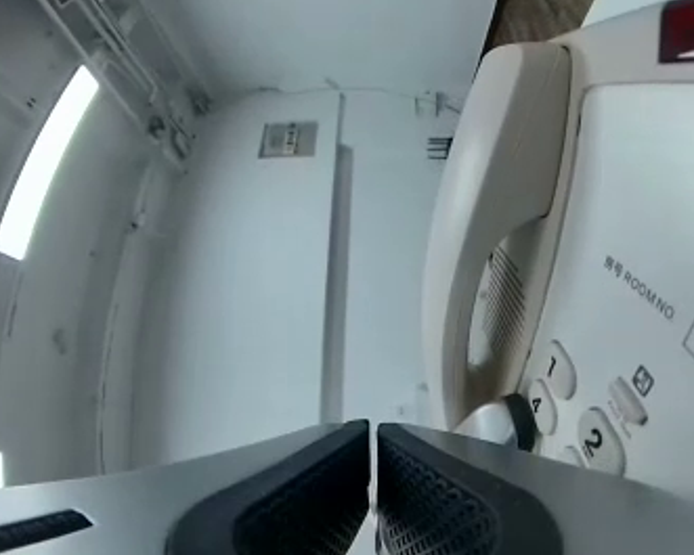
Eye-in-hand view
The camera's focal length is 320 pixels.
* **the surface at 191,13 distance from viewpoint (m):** 2.11
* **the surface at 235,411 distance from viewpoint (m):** 2.20
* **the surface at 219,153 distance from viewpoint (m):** 2.86
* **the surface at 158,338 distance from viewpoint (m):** 2.39
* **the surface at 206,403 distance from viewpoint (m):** 2.23
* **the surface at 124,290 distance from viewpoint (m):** 2.18
